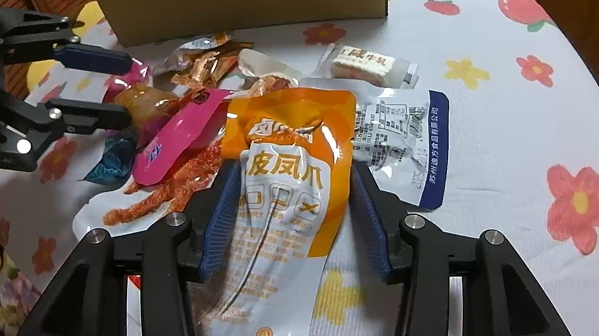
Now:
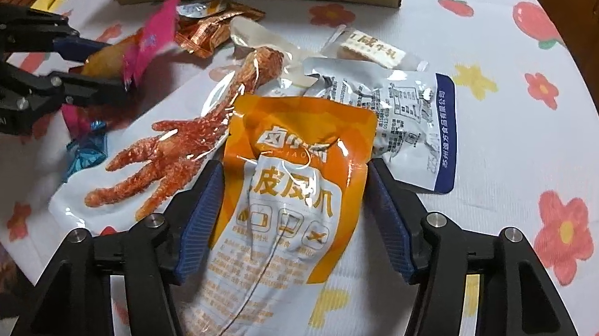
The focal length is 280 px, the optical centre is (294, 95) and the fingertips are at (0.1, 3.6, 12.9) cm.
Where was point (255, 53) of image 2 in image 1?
[260, 82]
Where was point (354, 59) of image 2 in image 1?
[346, 77]
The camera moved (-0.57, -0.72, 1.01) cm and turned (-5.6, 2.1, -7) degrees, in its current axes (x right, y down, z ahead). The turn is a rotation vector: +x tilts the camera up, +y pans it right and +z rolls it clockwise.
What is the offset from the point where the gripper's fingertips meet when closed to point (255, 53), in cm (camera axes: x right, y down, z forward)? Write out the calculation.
Same point in image 1: (260, 82)
Lens distortion: small
With the camera's turn undone = (260, 82) rotated by (5.6, -2.1, 7) degrees = (253, 50)
Shift in y = 50 - 53 = -3 px, too small to triangulate
Depth by eye ≈ 14.6 cm
Right of the camera = (x - centre x) × depth / focal length = (255 - 294) × 14.6 / 280 = -2.0 cm
Down from the camera = (y - centre y) × depth / focal length = (53 - 95) × 14.6 / 280 = -2.2 cm
From the fingertips = (right, down, depth) - fingertips = (-2.0, -2.2, 14.6) - (0.1, 3.6, 12.9) = (-2.1, -5.8, 1.7) cm
Between the fingers? no
